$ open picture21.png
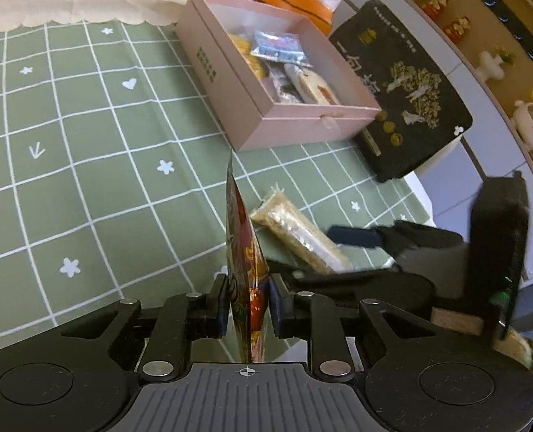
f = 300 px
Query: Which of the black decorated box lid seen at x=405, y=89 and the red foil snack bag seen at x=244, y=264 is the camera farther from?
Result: black decorated box lid
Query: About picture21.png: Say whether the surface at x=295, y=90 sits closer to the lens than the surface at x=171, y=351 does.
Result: No
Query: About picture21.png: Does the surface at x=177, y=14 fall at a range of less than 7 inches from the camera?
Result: No
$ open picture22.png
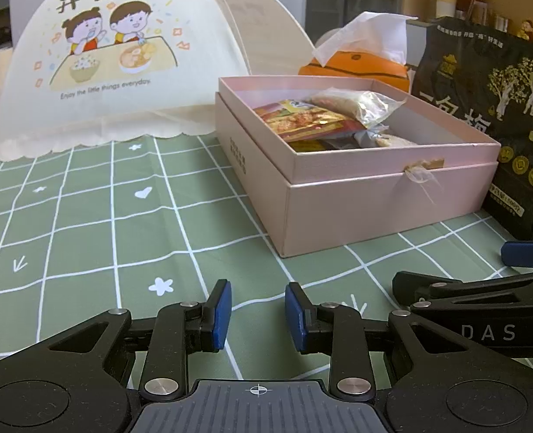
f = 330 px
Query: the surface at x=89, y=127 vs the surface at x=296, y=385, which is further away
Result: surface at x=89, y=127
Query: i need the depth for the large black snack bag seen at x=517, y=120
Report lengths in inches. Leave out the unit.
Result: 8.4
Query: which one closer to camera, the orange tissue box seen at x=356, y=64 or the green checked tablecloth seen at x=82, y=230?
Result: green checked tablecloth
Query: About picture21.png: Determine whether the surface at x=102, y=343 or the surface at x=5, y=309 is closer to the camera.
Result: surface at x=102, y=343
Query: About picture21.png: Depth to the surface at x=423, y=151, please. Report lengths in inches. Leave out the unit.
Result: 13.4
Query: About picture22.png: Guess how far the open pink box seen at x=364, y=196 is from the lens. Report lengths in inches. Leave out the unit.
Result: 7.4
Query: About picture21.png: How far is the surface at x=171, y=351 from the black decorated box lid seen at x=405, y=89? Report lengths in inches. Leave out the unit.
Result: 15.5
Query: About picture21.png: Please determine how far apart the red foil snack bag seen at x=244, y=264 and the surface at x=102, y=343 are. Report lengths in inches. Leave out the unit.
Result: 2.4
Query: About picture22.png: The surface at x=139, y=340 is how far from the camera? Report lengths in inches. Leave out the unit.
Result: 3.4
